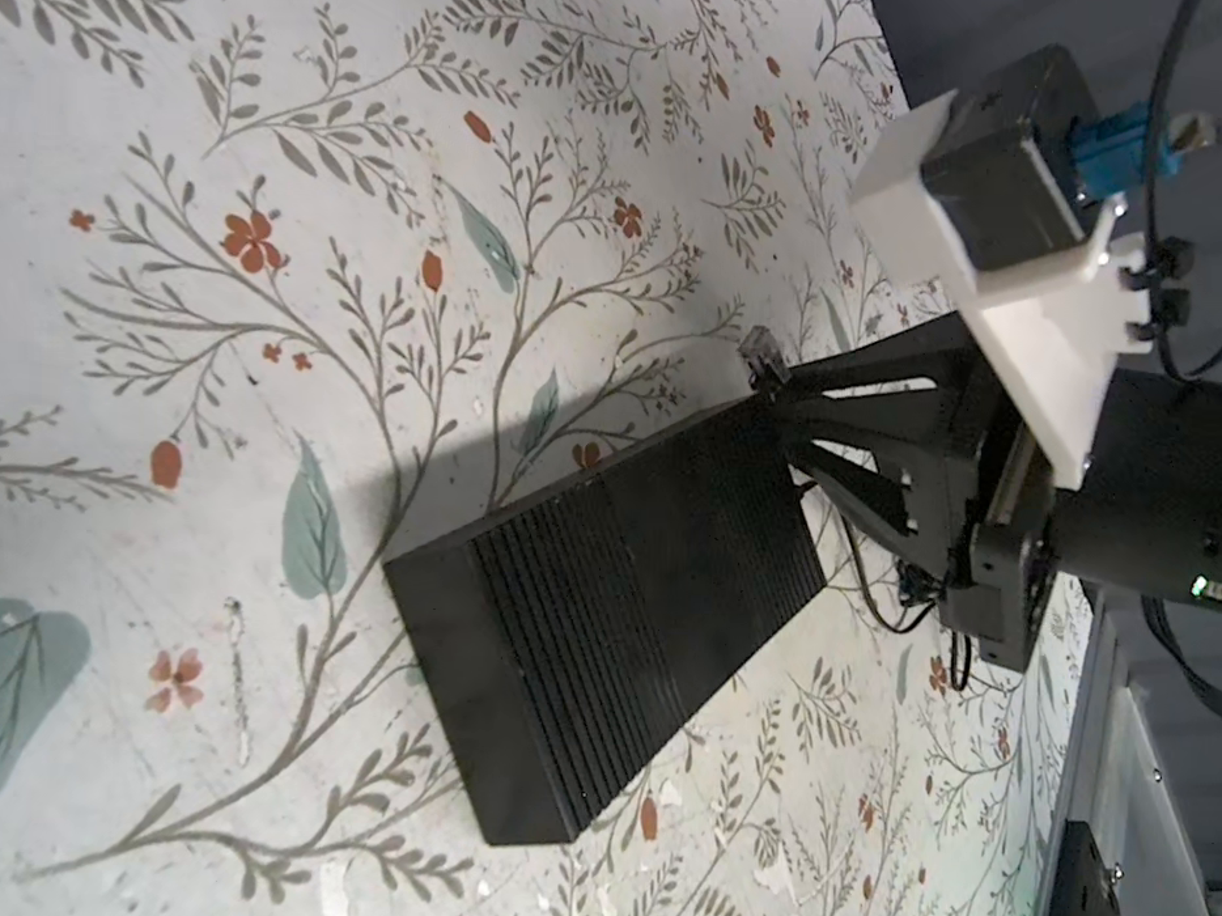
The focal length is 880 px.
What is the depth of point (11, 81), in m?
0.160
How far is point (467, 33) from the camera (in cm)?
25.7
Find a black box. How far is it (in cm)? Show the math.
Pixel: (598, 599)
Endpoints: (560, 483), (676, 730)
Size in the image = sqrt((676 - 560)^2 + (730 - 483)^2) = 273 px
Real size ≈ 6.6 cm
Distance = focal length * real size / size in the image = 880 * 6.6 / 273 = 21.3 cm
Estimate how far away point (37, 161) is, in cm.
16.1
